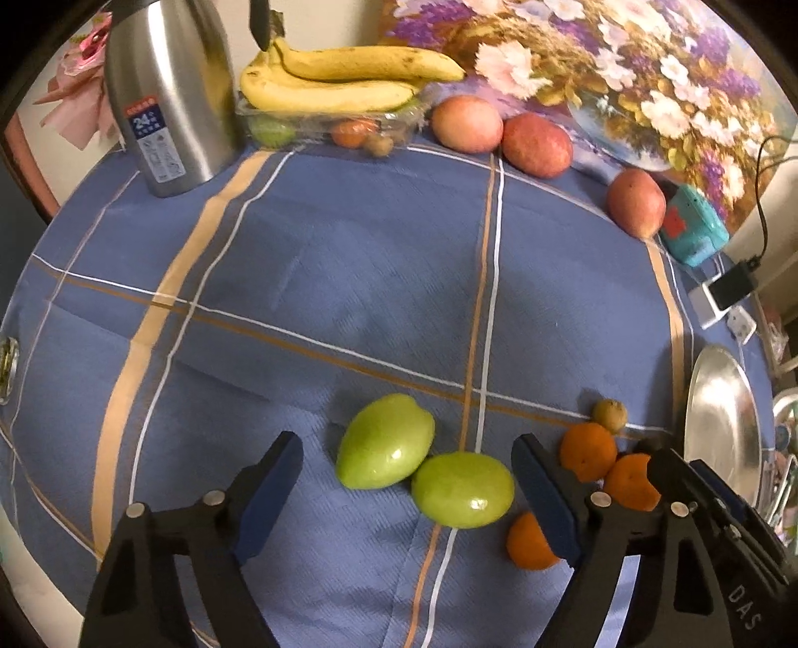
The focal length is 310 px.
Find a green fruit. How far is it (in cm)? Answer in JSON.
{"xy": [386, 441], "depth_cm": 13.2}
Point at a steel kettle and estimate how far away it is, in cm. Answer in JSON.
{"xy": [181, 145], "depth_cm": 17.3}
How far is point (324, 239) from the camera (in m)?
0.205
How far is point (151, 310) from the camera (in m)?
0.170
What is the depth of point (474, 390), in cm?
17.8
